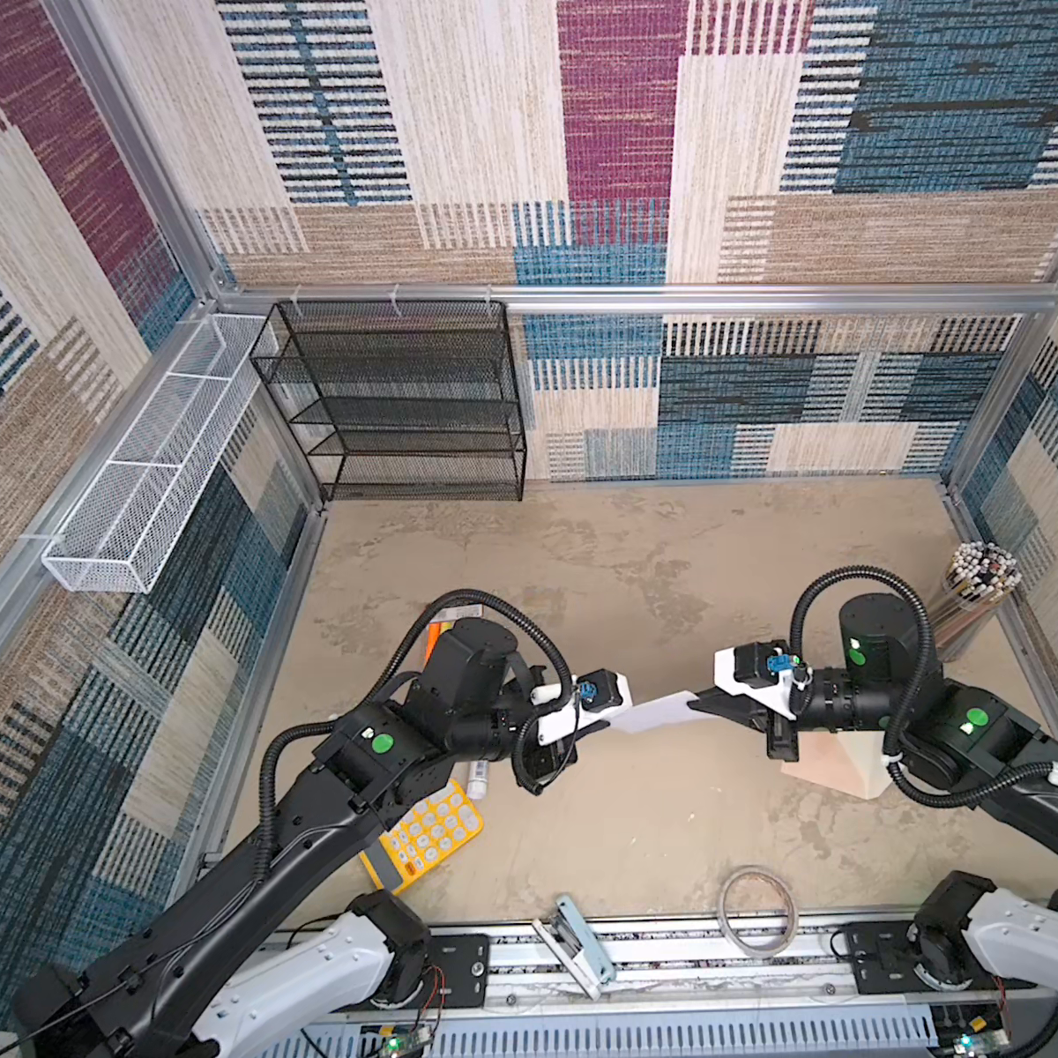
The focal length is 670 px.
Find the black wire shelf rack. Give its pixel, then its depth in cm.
(383, 398), 111.7 cm
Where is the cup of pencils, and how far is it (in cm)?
(981, 575), 86.2 cm
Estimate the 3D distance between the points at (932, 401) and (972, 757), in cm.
80.5
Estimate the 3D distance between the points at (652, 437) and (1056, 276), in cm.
63.4
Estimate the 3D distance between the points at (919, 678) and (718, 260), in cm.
67.1
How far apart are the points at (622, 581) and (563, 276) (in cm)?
46.9
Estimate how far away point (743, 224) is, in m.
0.90
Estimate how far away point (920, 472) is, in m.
1.26
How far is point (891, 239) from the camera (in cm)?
91.7
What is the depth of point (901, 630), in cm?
52.7
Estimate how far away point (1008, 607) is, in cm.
110.9
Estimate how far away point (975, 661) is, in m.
0.99
